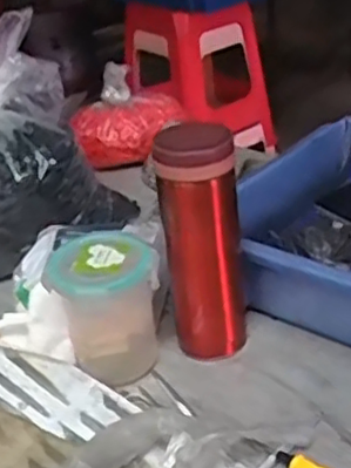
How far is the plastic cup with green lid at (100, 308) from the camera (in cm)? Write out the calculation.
Endpoints: (110, 230), (110, 386)
True size ~ 12.3 cm
Apparent size = 386 - 230 = 156 px
Focal length ~ 760 px
Depth = focal length * true size / apparent size = 760 * 12.3 / 156 = 59.9 cm
